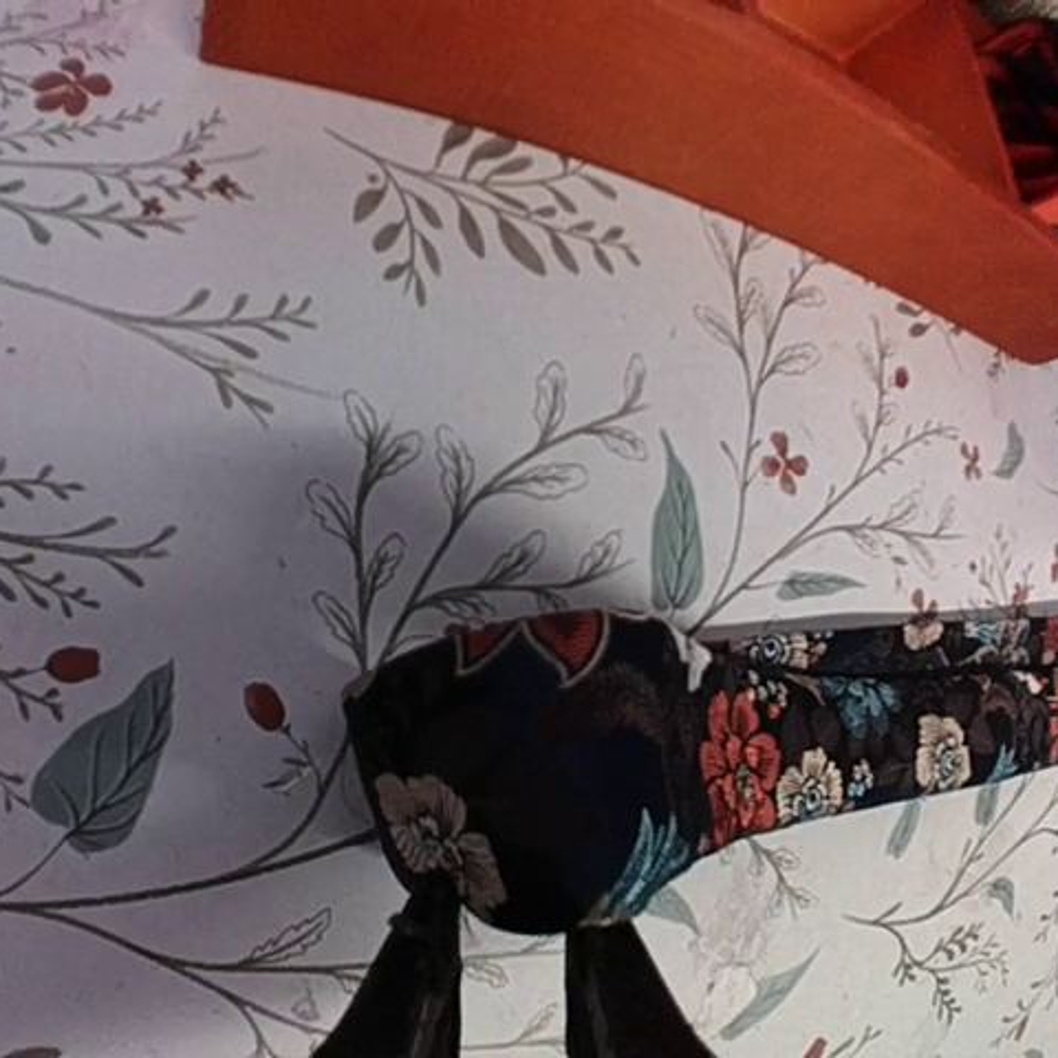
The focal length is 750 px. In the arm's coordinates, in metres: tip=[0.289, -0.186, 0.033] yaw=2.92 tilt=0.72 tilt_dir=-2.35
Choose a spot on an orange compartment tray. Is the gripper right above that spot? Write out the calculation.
Orange compartment tray: at (832, 122)
Going straight down, the gripper lands at: (445, 847)
Error right in the picture ≈ 0.061 m
Error up in the picture ≈ 0.133 m
Picture right, in the arm's axes = (cos(yaw), sin(yaw)) = (cos(2.92), sin(2.92)) = (-0.976, 0.220)
Picture up, in the arm's axes = (-sin(yaw), cos(yaw)) = (-0.220, -0.976)
Move = error right × picture right + error up × picture up = 0.061 × (-0.976, 0.220) + 0.133 × (-0.220, -0.976) = (-0.089, -0.116) m
New position = tip + move = (0.289, -0.186) + (-0.089, -0.116) = (0.200, -0.302) m
Distance to move = √((-0.089)² + (-0.116)²) = 0.146 m
Lined up (within 0.02 m)? 0.146 ≥ 0.02, so no
